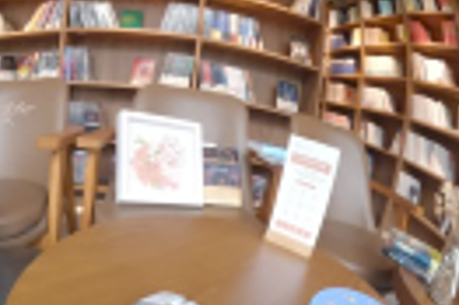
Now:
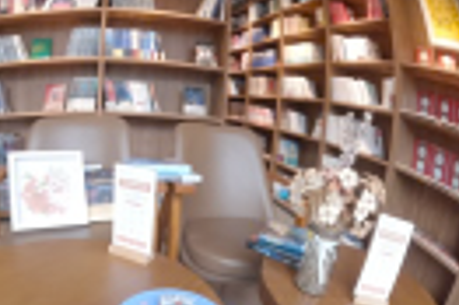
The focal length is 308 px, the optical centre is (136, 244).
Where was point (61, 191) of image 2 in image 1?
[175, 164]
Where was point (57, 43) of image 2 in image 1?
[149, 17]
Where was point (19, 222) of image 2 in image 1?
[126, 192]
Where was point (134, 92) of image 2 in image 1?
[230, 78]
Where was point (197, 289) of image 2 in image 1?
[366, 291]
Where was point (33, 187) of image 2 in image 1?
[145, 155]
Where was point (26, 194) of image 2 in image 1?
[136, 161]
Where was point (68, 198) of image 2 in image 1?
[182, 173]
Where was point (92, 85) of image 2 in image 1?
[187, 64]
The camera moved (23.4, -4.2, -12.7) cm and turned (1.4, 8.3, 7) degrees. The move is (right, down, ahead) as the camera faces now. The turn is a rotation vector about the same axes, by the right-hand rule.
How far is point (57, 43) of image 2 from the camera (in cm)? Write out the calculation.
In image 1: (149, 17)
Lens distortion: too large to triangulate
Estimated depth: about 188.6 cm
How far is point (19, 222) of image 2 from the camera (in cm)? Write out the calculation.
In image 1: (126, 192)
Lens distortion: too large to triangulate
Estimated depth: about 103.1 cm
